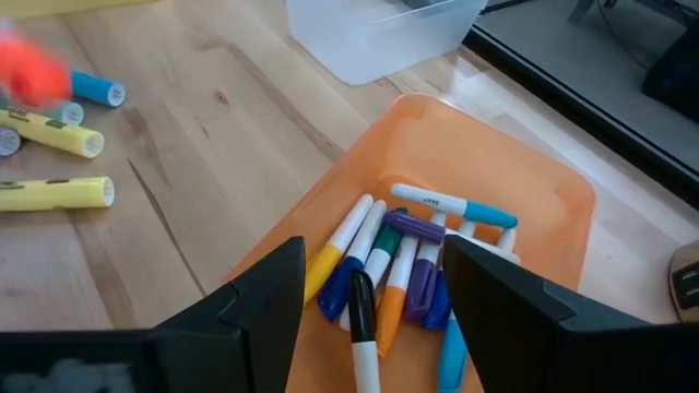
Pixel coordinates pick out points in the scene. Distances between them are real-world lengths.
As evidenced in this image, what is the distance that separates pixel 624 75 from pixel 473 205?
2134 millimetres

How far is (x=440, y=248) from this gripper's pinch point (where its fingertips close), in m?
0.124

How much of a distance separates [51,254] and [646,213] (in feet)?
1.392

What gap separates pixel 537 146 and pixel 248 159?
0.825ft

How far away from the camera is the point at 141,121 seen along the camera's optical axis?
268mm

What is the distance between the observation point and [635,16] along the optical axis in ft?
7.307

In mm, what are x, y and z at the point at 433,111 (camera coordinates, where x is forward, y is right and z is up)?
(233, 55, 55)

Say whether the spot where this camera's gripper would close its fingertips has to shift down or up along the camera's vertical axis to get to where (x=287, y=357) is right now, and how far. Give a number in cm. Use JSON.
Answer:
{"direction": "down", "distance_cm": 2.0}

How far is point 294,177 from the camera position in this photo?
25.8cm

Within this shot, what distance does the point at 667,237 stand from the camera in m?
0.280

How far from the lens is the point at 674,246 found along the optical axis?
27.6 cm

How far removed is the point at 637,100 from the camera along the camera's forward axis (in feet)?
5.496

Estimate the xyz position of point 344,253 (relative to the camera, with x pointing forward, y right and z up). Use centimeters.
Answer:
(22.0, -0.3, -3.5)

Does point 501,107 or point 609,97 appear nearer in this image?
point 501,107

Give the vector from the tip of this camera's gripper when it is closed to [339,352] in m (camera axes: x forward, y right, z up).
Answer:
(0.082, -0.016, -0.065)

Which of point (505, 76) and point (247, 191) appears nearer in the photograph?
point (247, 191)

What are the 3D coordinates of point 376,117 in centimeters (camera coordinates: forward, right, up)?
(31.0, 2.4, 6.9)

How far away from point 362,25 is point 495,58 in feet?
0.610

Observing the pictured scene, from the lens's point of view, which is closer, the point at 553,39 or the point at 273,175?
the point at 273,175

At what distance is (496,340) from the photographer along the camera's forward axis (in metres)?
0.078

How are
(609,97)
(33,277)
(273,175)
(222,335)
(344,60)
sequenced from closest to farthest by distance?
(222,335)
(33,277)
(273,175)
(344,60)
(609,97)

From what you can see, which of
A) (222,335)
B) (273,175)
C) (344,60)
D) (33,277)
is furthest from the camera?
(344,60)

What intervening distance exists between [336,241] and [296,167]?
0.073 meters

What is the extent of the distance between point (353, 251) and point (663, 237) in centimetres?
25.5

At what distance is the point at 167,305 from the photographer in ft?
0.631

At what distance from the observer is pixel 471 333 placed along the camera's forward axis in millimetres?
89

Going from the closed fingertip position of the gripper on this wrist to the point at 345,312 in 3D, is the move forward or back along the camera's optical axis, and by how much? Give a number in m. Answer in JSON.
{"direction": "forward", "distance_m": 0.084}
